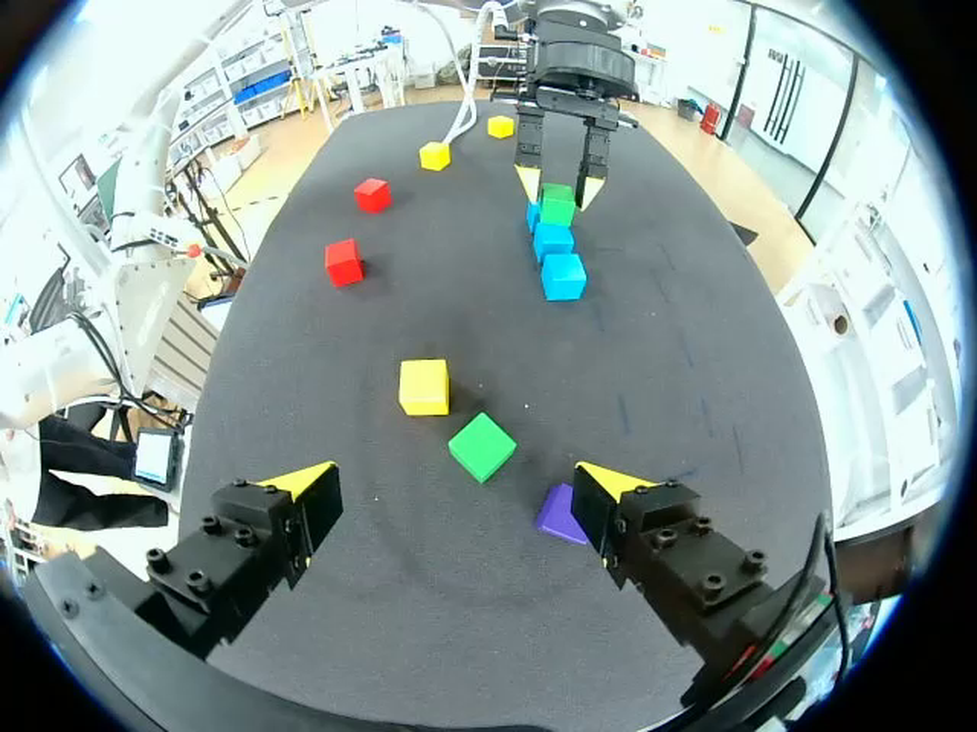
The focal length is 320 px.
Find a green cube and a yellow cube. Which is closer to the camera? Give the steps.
Green cube: pixel (483, 446), depth ≈ 18.7 cm
Yellow cube: pixel (422, 377), depth ≈ 21.0 cm
Depths: 18.7 < 21.0
Closer: green cube
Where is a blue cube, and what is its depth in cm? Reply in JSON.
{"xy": [565, 275], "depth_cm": 25.1}
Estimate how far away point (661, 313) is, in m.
0.27
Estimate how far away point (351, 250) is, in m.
0.28
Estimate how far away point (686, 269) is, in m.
0.29
